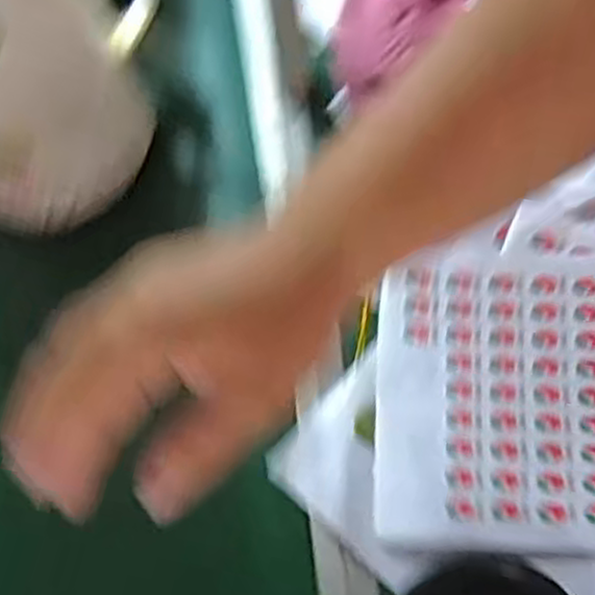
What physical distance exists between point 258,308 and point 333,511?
1.018ft

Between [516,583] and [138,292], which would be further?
[516,583]

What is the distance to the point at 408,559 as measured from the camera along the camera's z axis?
539mm

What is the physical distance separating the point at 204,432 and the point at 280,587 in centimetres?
34.4

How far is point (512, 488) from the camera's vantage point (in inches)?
21.71

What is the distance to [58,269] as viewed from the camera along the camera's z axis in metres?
0.652

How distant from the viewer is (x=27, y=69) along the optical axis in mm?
546

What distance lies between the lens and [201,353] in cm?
28.1

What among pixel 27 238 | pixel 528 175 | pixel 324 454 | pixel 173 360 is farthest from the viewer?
pixel 27 238

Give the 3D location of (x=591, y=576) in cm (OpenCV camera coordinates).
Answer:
(20.3, 19.3, 52.2)

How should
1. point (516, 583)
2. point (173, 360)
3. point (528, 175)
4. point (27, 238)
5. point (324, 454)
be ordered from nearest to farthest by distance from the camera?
point (173, 360), point (528, 175), point (516, 583), point (324, 454), point (27, 238)

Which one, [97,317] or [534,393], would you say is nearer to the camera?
[97,317]

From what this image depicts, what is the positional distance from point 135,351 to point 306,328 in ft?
0.202

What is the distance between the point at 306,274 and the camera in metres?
0.296

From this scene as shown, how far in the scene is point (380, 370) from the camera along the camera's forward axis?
0.592 m

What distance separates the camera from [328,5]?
30.24 inches

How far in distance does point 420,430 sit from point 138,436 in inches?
12.82

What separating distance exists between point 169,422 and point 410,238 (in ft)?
0.381

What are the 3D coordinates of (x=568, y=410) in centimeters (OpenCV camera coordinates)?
(20.2, 8.4, 57.5)

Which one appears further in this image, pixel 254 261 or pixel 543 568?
pixel 543 568

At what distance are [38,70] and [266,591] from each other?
39.4 cm

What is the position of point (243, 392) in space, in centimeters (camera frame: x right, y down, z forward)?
(-1.9, 3.4, 28.5)

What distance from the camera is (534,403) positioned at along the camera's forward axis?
0.579m
